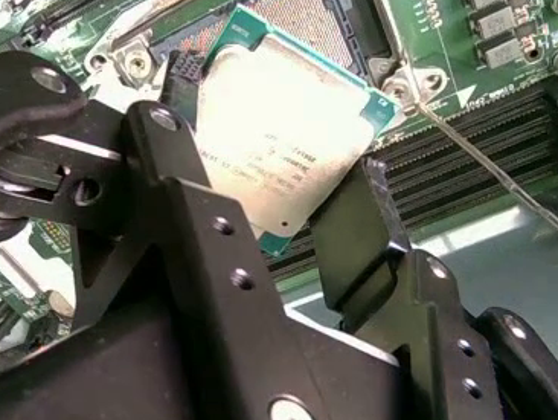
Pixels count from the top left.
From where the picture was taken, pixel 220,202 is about 0.096 m away.
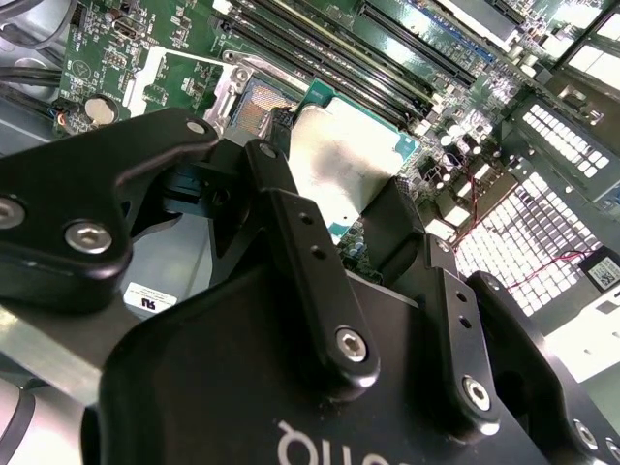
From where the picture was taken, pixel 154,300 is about 0.239 m away.
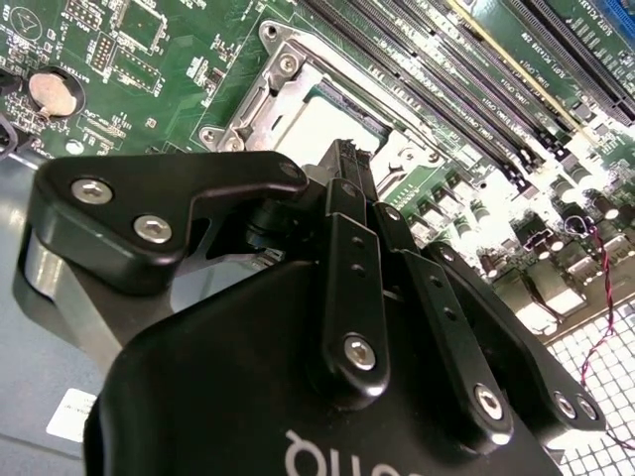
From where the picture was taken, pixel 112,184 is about 0.078 m away.
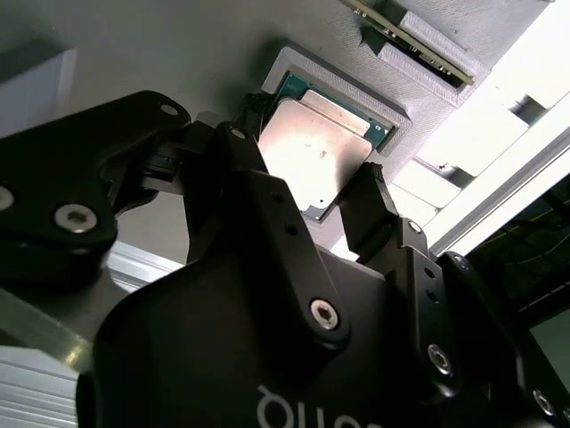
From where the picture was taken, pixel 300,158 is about 0.142 m away.
